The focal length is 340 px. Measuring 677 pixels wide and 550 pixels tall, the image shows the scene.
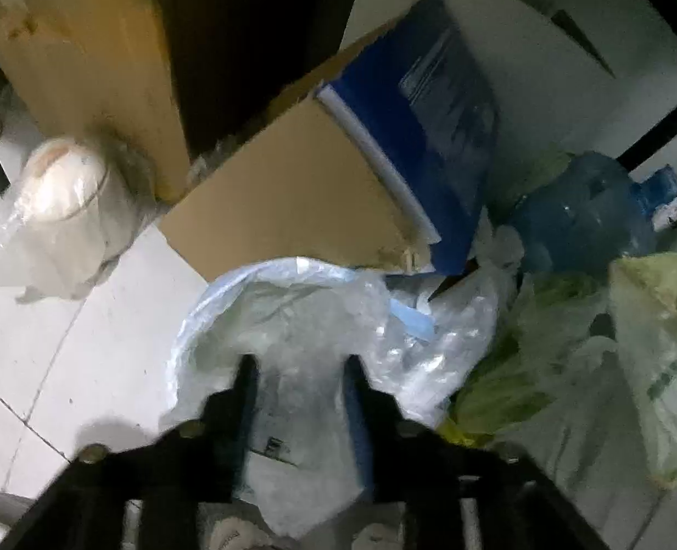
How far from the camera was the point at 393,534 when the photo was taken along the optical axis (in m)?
0.41

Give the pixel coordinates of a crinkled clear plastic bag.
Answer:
(297, 342)

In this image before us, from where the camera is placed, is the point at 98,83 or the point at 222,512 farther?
the point at 222,512

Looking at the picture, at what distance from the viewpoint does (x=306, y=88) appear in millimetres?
454

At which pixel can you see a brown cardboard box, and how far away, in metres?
(297, 189), 0.247 metres

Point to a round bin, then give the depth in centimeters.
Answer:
(203, 304), 26.7 centimeters

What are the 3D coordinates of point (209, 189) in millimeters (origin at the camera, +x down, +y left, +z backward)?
(-85, 125, -307)

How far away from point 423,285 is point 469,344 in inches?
3.95

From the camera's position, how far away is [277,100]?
500 mm

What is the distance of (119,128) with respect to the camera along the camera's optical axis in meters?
0.39

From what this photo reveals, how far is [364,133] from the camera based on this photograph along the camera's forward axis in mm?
193

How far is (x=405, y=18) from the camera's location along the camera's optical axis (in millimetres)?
213

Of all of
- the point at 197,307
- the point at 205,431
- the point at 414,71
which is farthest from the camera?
the point at 197,307

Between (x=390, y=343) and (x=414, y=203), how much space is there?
145 millimetres

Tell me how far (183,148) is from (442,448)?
18.24 inches

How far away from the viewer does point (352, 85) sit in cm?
18.1

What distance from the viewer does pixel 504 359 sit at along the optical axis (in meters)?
0.37

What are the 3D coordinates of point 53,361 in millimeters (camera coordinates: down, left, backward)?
(153, 489, -416)

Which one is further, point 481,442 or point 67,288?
point 67,288

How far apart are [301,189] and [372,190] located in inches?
2.35
